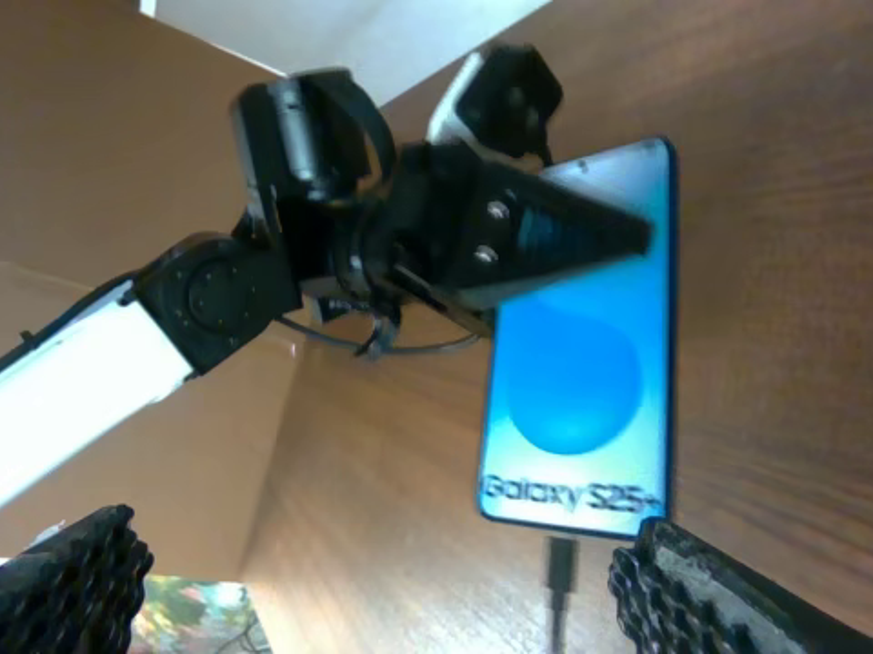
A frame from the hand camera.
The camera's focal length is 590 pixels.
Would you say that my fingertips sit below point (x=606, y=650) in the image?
no
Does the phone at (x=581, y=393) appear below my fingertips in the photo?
no
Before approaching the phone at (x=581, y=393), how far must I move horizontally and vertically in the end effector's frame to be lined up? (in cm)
right: 7.3 cm, then down: 4.6 cm
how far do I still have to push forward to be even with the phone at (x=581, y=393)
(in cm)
12.2 cm
